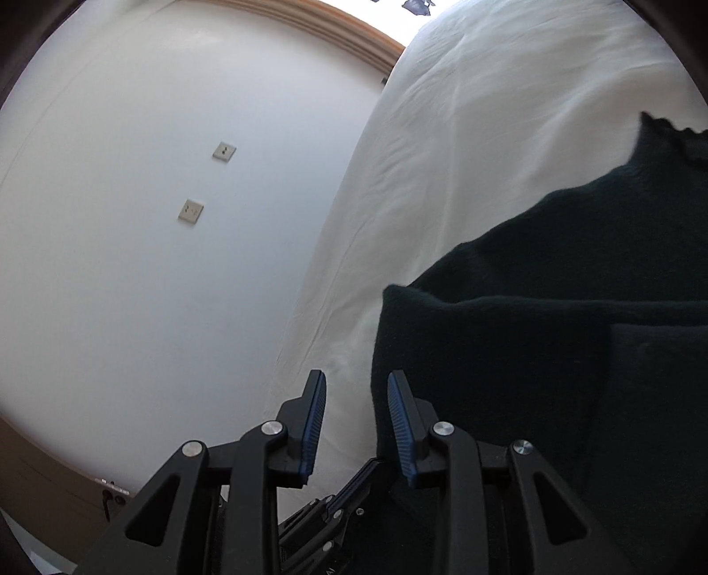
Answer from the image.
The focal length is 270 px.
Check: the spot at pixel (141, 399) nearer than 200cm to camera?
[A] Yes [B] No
A
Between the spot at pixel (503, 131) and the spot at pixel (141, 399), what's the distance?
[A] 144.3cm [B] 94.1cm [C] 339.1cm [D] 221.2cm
A
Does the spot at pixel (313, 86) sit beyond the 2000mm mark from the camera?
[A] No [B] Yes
A
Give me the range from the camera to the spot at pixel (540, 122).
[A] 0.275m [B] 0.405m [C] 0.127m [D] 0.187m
C
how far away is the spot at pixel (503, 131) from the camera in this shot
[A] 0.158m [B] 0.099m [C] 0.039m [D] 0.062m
A
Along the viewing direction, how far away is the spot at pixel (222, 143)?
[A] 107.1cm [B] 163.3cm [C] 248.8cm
A
